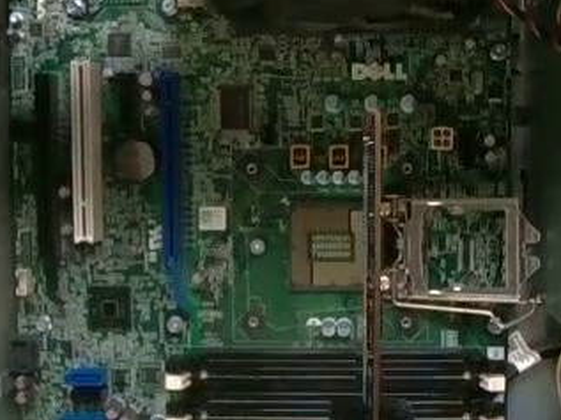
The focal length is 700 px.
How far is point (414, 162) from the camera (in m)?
0.34
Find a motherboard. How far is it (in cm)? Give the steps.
Position in the image: (192, 167)
Endpoints: (15, 231), (519, 238)
Size in the image = √((519 − 15)² + (238 − 231)²) = 504 px
Physical size ≈ 24.4 cm
Distance = focal length × physical size / size in the image = 700 × 24.4 / 504 = 33.9 cm
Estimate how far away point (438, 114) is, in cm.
33.5
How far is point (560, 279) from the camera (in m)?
0.29
